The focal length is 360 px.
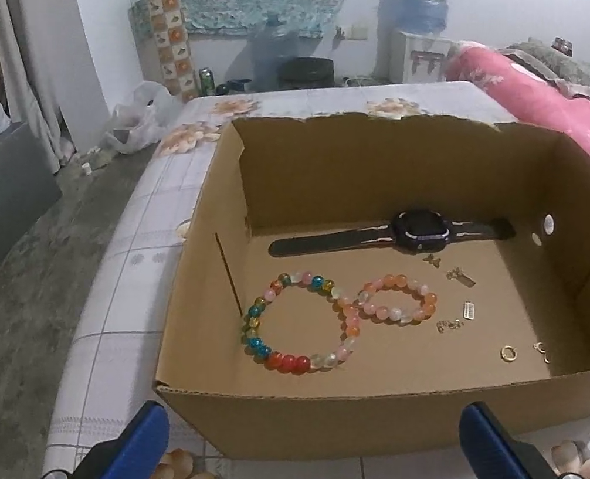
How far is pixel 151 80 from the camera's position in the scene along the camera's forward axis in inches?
71.82

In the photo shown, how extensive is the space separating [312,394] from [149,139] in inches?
62.08

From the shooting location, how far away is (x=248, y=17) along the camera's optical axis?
1.709 m

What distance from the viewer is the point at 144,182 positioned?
430 mm

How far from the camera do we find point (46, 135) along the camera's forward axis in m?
1.384

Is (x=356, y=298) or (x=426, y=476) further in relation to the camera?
(x=356, y=298)

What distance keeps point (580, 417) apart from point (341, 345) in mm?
185

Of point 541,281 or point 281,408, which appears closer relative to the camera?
point 281,408

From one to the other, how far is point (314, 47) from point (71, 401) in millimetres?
2029

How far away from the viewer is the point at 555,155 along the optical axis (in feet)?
0.863

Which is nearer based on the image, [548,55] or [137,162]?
[548,55]

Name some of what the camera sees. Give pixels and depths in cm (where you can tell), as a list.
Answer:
- open cardboard box [369,418]: 12.4 cm
- dark watch [419,227]: 30.1 cm
- little silver tag [470,311]: 25.0 cm
- gold ring [508,353]

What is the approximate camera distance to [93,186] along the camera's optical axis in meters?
1.341

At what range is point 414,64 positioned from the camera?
167.6 centimetres

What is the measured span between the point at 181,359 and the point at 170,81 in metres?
1.973

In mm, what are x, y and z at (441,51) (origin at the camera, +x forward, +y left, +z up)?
(1604, -737, 1023)

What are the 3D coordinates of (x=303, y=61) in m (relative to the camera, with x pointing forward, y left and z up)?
(1.689, -0.034, 0.921)

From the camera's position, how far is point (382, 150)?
28.1cm
